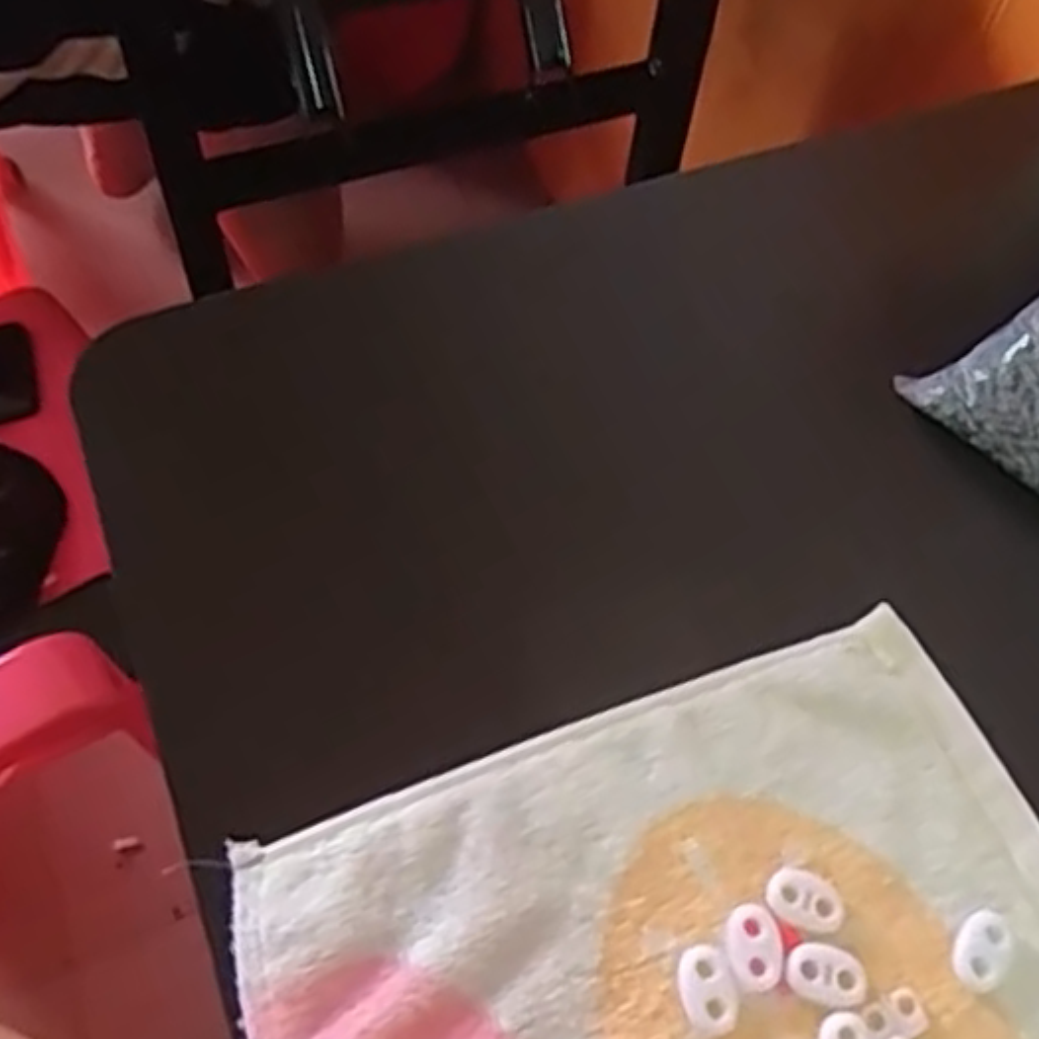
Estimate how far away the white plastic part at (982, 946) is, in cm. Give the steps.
Edge pixels: (983, 909), (982, 994)
Real span ≈ 2.4 cm
Span in the image = √((983 − 982)² + (994 − 909)²) = 85 px
Focal length ≈ 1200 px
Distance = focal length × real span / span in the image = 1200 × 2.4 / 85 = 33.9 cm
